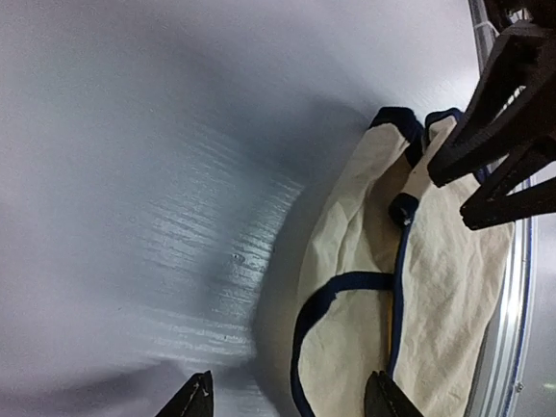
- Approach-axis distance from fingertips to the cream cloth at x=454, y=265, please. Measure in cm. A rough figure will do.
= 9
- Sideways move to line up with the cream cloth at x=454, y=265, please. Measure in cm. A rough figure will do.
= right by 10
